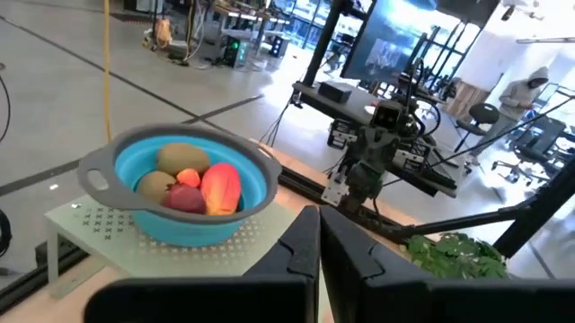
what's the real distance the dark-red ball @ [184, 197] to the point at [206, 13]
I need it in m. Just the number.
4.74

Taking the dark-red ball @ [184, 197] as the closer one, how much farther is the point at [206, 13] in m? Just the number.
3.99

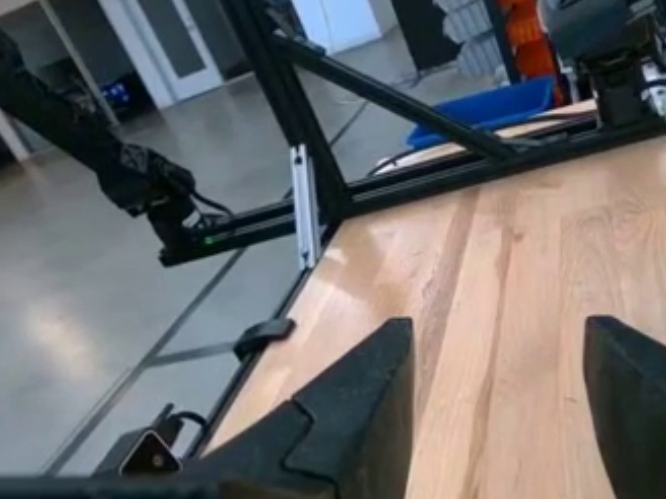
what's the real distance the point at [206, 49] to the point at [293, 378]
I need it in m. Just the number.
5.30

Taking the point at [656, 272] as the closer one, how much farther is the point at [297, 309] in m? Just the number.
0.21

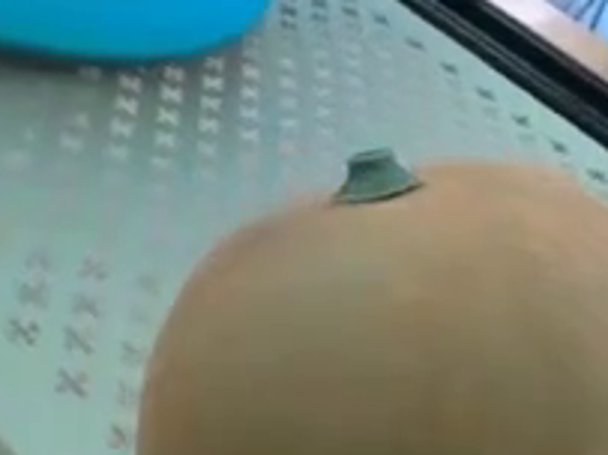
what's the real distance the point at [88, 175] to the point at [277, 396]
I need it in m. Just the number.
0.18

